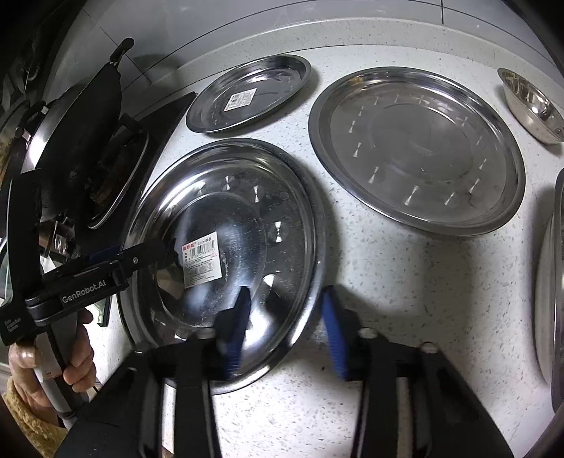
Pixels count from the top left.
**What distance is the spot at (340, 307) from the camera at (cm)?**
9.6

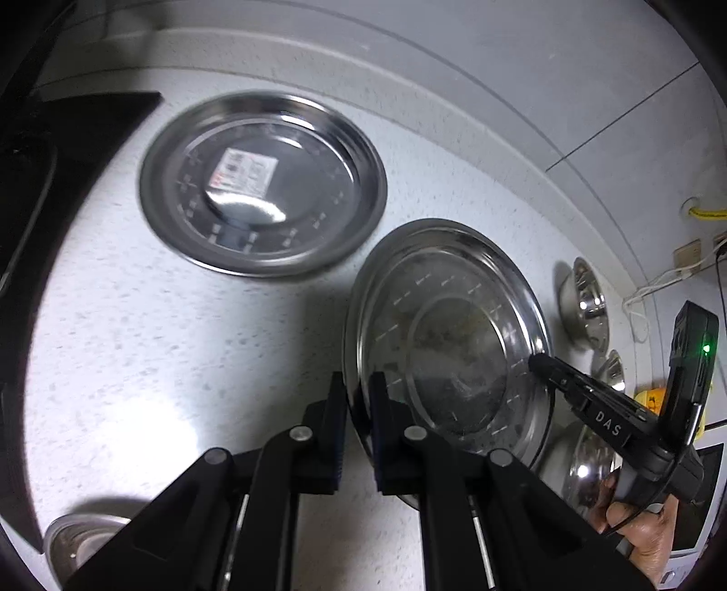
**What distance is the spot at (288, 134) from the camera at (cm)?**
18.1

